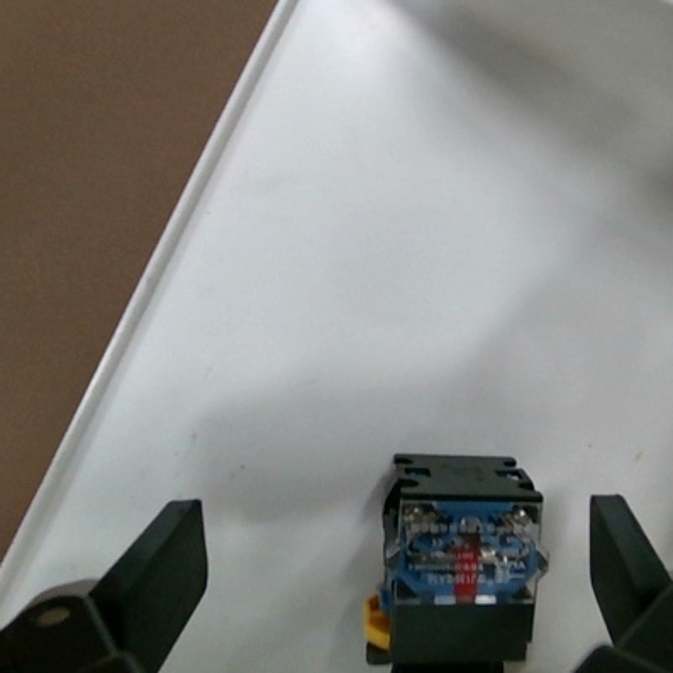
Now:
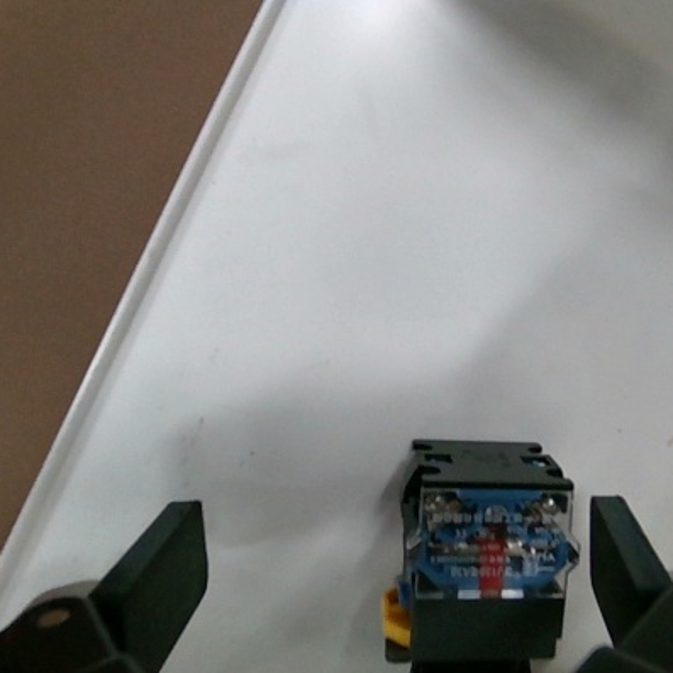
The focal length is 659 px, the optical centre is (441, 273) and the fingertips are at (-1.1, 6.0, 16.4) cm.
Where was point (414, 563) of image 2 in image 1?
[393, 570]
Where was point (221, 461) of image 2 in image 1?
[215, 471]
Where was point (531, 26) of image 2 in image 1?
[508, 68]
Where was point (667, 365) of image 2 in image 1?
[634, 383]
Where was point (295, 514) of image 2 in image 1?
[285, 522]
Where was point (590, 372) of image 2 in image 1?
[562, 389]
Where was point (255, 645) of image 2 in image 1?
[245, 648]
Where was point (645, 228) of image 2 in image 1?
[617, 254]
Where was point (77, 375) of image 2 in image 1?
[76, 390]
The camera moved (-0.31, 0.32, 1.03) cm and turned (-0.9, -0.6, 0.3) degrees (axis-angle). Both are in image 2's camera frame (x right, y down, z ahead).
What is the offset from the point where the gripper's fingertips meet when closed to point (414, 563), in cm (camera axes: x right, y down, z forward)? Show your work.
In image 1: (393, 570)
Lens distortion: small, but the shift is too small to rely on once the turn is undone
Estimated depth ~ 13.7 cm
Right of the camera = (x - centre x) * depth / focal length = (414 - 441) * 13.7 / 659 = -0.6 cm
Down from the camera = (y - centre y) * depth / focal length = (563 - 273) * 13.7 / 659 = 6.0 cm
From the fingertips = (right, down, depth) - fingertips = (-0.6, 6.0, 13.7) - (-1.1, 6.0, 16.4) = (0.5, 0.0, -2.7) cm
If I closed now, would that point be between the fingertips? maybe
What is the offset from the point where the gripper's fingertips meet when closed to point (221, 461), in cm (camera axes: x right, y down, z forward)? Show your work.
In image 1: (215, 471)
Lens distortion: small
Without the rotation = (215, 471) rotated by (0.9, 0.6, -0.3) degrees = (225, 460)
Disparity in x = 225 - 221 = 4 px, too small to triangulate
Estimated depth ~ 15.3 cm
Right of the camera = (x - centre x) * depth / focal length = (221 - 441) * 15.3 / 659 = -5.1 cm
Down from the camera = (y - centre y) * depth / focal length = (461 - 273) * 15.3 / 659 = 4.4 cm
From the fingertips = (right, down, depth) - fingertips = (-5.1, 4.4, 15.3) - (-1.1, 6.0, 16.4) = (-4.0, -1.6, -1.1) cm
If I closed now, would that point be between the fingertips? maybe
